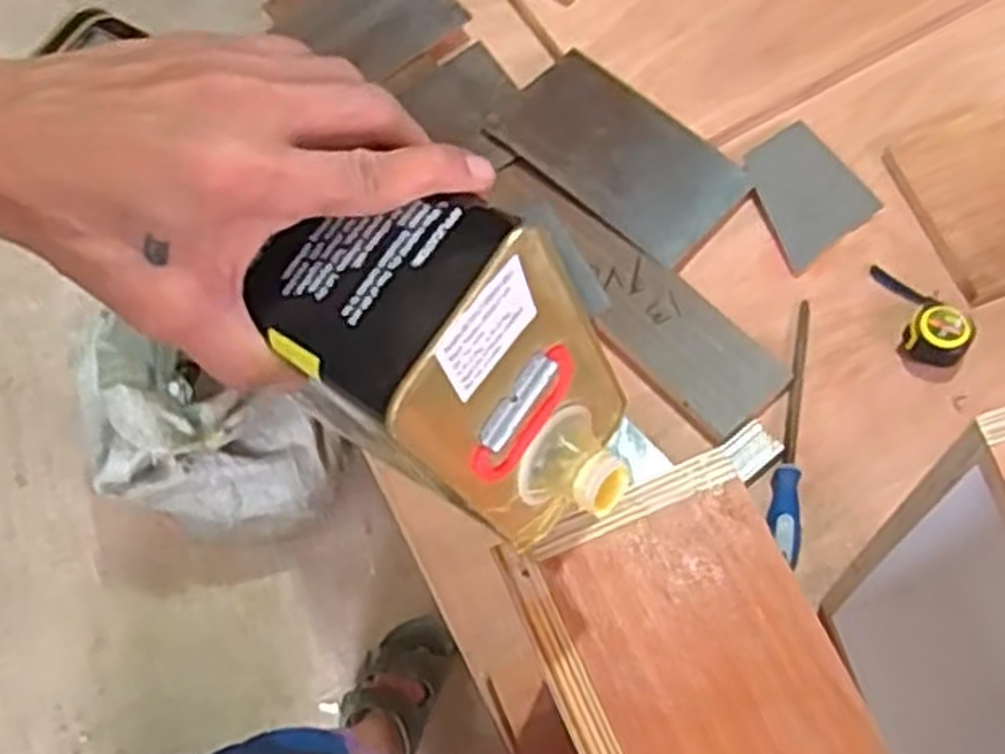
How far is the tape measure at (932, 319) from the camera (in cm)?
98.2
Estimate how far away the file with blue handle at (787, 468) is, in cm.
95.8
